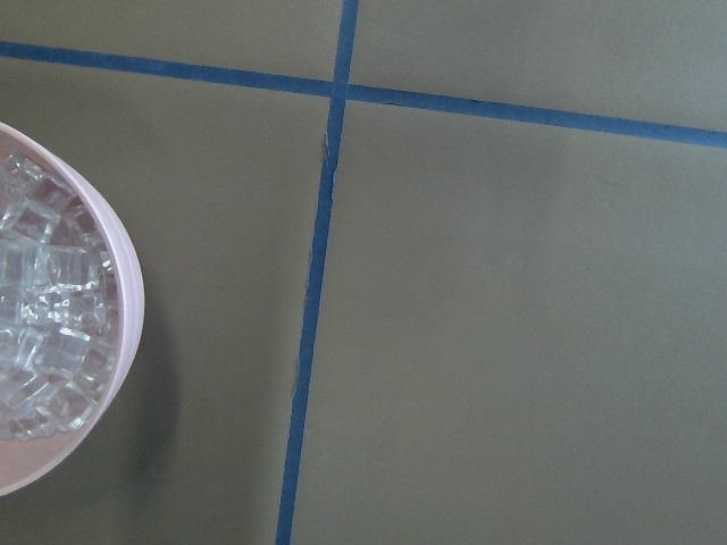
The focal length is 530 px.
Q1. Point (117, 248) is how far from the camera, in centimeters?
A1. I'd say 26.7 cm.

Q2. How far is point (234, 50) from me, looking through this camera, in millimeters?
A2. It's about 343 mm away.

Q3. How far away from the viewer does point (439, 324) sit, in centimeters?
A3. It's about 35.4 cm away.

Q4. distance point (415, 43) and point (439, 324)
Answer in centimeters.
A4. Roughly 18.6 cm in a straight line.

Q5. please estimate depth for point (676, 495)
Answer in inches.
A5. It's 14.2 in away.

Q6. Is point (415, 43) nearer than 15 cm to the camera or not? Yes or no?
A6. no

